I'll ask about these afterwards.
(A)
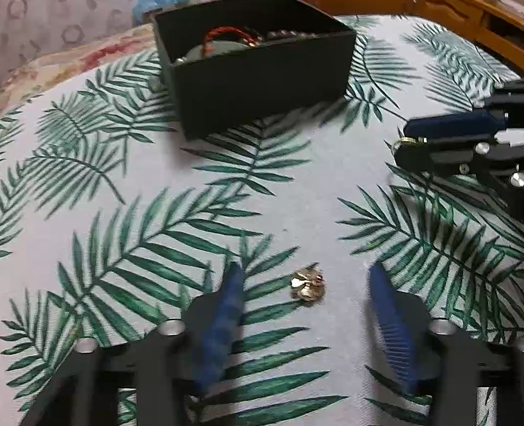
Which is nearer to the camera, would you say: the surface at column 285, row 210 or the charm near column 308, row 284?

the charm near column 308, row 284

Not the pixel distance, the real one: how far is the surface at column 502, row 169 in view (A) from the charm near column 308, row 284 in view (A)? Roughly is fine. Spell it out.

ten centimetres

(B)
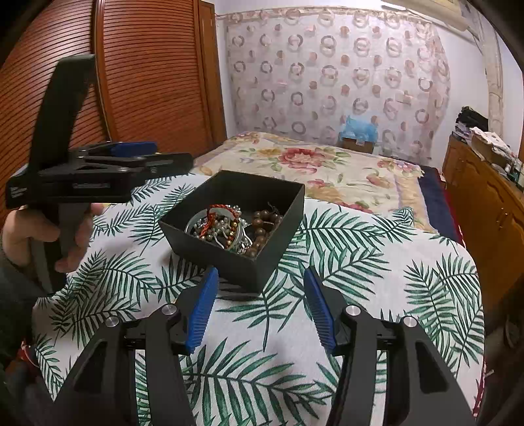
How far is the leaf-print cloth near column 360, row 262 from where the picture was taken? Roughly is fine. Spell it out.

twenty-one centimetres

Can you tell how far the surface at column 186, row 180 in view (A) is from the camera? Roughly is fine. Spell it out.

seventeen centimetres

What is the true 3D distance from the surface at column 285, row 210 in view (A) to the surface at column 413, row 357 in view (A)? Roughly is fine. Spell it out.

ten centimetres

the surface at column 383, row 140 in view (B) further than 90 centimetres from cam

yes

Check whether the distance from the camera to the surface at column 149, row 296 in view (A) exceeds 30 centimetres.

no

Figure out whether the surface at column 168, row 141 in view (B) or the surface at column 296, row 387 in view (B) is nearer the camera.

the surface at column 296, row 387 in view (B)

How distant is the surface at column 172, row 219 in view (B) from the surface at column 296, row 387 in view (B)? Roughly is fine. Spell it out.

twenty-two centimetres

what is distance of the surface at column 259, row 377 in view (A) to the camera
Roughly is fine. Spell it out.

eleven centimetres

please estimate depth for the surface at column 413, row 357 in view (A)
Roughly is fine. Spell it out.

seven centimetres

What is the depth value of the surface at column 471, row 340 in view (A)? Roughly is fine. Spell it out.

six centimetres

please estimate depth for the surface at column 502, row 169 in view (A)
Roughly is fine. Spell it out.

ten centimetres

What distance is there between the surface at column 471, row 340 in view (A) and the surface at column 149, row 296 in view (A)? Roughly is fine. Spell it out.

thirteen centimetres

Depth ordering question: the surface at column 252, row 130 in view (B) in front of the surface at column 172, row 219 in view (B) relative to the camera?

no

